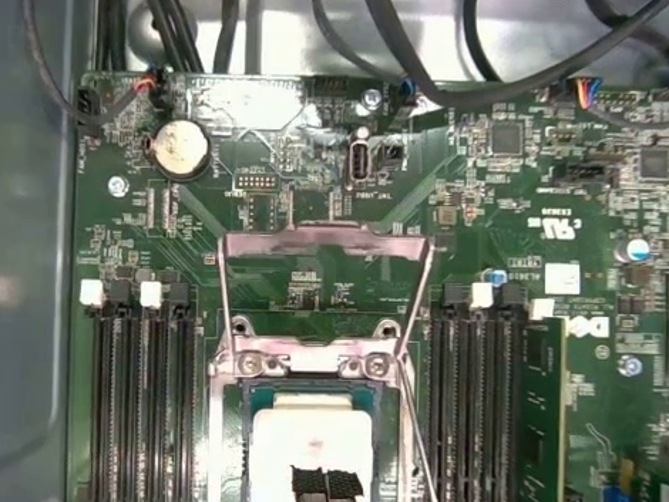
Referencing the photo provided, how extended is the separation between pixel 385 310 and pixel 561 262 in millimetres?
70

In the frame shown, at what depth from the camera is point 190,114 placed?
21.3 centimetres

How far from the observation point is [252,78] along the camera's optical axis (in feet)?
0.709

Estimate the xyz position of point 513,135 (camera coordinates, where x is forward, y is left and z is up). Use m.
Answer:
(0.223, -0.068, 0.044)

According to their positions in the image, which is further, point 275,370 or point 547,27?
point 547,27

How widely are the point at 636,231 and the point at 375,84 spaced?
115 mm

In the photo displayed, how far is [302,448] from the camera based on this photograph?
197 millimetres

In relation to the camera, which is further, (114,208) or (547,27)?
(547,27)

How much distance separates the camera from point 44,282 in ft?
0.609

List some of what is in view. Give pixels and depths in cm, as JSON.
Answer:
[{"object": "cpu", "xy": [316, 435], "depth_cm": 20.0}, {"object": "motherboard socket", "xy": [231, 427], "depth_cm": 20.4}]

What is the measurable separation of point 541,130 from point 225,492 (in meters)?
0.182

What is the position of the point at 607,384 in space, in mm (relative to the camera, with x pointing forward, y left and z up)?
(220, -104, -51)

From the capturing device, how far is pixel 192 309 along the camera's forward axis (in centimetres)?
20.5

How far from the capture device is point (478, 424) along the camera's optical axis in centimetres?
21.2

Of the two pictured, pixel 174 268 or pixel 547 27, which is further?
pixel 547 27

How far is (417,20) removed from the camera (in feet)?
0.779

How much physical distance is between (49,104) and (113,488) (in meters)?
0.140

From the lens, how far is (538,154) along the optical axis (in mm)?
224
